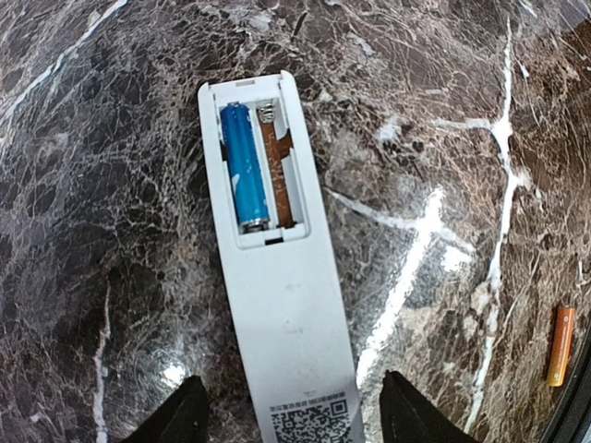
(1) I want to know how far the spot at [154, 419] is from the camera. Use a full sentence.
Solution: The spot at [154, 419] sits 2.4 inches from the camera.
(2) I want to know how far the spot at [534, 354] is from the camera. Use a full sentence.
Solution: The spot at [534, 354] sits 4.7 inches from the camera.
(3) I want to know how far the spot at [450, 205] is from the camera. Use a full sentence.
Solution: The spot at [450, 205] sits 4.9 inches from the camera.
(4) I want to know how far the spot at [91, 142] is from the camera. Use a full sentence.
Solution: The spot at [91, 142] sits 4.7 inches from the camera.
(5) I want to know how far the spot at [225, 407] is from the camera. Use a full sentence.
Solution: The spot at [225, 407] sits 4.3 inches from the camera.
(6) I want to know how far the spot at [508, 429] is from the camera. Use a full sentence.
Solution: The spot at [508, 429] sits 4.5 inches from the camera.
